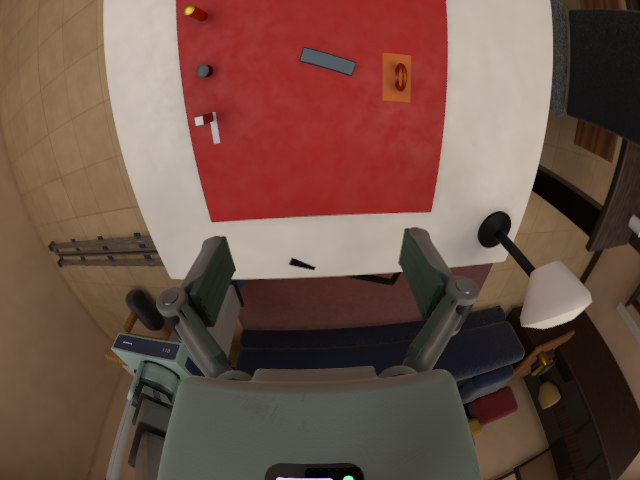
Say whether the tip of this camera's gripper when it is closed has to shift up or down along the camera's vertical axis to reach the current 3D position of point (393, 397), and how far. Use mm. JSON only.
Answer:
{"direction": "down", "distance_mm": 30}

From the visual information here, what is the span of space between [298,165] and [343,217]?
161mm

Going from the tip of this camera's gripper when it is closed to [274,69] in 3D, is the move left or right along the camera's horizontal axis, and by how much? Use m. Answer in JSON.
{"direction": "left", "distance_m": 0.081}

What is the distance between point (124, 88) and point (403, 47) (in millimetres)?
592

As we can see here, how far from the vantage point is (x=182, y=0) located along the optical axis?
0.27 metres

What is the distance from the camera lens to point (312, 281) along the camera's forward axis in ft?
5.40

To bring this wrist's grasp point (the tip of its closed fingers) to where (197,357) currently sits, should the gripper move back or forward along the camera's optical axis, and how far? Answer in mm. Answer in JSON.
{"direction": "back", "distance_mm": 61}

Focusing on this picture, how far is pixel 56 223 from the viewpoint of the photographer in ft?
4.31

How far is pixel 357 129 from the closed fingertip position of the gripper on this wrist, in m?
0.39

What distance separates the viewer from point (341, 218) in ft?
1.87

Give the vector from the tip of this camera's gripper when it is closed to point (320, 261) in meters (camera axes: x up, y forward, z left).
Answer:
(-0.050, 0.504, -0.004)

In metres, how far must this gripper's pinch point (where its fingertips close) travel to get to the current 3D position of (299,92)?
0.39

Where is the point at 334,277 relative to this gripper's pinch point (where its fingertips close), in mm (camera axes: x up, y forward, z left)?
(-243, 1494, -98)

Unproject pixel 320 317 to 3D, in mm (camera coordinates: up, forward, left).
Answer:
(-603, 1873, -4)

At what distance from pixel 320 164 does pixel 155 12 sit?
1.667ft

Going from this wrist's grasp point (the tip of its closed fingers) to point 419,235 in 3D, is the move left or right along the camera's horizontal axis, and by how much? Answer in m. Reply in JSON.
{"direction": "right", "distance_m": 0.053}

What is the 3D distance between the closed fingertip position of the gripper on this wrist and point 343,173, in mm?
393

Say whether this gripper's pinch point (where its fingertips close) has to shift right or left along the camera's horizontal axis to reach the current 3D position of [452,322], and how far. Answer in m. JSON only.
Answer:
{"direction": "right", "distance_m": 0.054}

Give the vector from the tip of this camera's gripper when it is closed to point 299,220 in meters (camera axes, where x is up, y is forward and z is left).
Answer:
(0.050, 0.433, 0.045)

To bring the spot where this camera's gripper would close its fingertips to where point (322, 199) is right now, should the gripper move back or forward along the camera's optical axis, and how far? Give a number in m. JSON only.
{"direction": "forward", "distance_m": 0.396}
